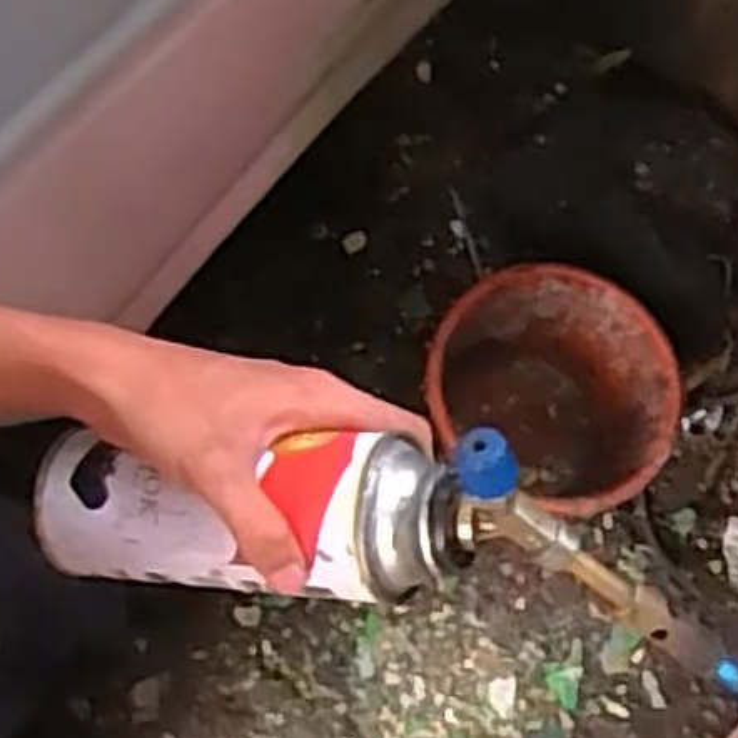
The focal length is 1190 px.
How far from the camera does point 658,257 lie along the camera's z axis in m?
1.45

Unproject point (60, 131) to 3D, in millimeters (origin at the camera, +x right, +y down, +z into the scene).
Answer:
(-194, -150, 739)

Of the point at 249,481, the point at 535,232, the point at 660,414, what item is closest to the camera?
the point at 249,481

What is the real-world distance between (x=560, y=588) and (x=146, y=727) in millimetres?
505

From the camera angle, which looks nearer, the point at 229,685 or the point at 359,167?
the point at 229,685

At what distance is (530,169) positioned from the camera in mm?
1483

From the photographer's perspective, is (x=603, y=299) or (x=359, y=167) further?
(x=359, y=167)

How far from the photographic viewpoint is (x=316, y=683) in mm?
1388

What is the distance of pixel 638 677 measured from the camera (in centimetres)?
141.4

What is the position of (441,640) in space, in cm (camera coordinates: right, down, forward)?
(8.4, 31.7, 141.6)

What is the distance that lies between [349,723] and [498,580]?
240mm

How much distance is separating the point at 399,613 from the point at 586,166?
0.58m

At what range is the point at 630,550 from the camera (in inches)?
58.07

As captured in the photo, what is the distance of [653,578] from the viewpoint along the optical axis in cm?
146.5

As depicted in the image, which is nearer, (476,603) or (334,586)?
(334,586)

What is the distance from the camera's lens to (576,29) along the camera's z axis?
1542 millimetres

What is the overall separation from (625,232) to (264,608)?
2.041 ft

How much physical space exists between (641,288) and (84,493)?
1.06 metres

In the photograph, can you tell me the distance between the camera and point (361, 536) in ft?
1.45

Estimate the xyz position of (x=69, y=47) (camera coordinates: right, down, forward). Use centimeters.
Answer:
(-17.8, -19.1, 69.6)

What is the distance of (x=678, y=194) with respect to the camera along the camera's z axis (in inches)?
57.01

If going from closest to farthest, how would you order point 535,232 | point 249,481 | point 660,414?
point 249,481 → point 660,414 → point 535,232

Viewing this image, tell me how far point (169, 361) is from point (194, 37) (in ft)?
1.30
